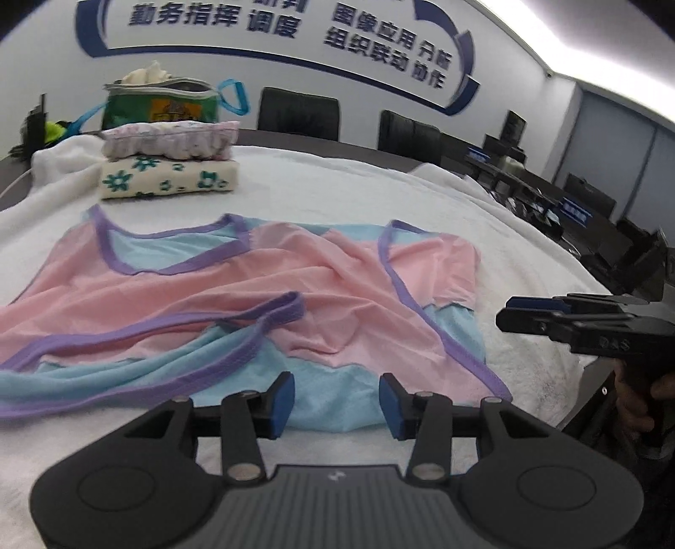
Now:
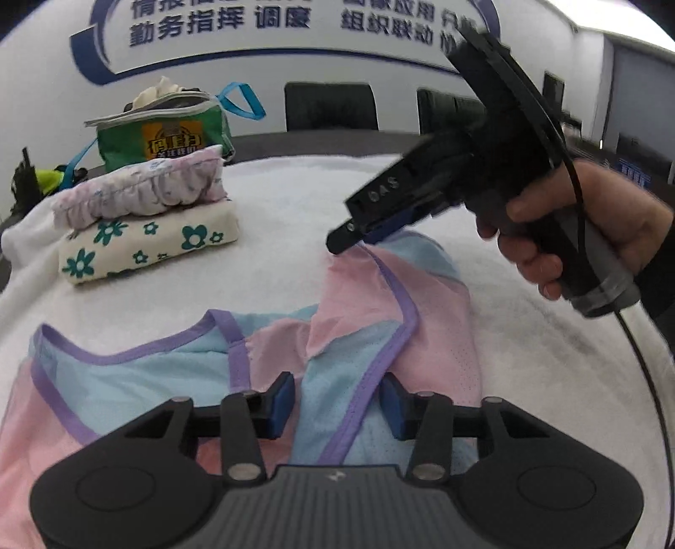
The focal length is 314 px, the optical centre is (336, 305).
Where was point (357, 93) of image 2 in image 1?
[325, 106]
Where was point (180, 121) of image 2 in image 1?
[185, 102]
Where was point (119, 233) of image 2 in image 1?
[153, 165]
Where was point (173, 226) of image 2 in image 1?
[193, 169]
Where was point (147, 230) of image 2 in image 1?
[175, 168]
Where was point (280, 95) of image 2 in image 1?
[257, 98]
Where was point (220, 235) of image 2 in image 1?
[225, 183]
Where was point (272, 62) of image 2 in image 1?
[254, 65]
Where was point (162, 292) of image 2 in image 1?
[181, 209]
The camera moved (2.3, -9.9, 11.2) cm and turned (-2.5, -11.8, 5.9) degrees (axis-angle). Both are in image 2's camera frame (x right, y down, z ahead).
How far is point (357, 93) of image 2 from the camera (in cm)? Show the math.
Same point in image 1: (325, 106)
Lens distortion: too large to triangulate
Depth ≈ 139.1 cm
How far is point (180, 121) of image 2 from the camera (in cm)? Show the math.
Same point in image 1: (185, 102)
Lens distortion: too large to triangulate
Depth ≈ 45.7 cm
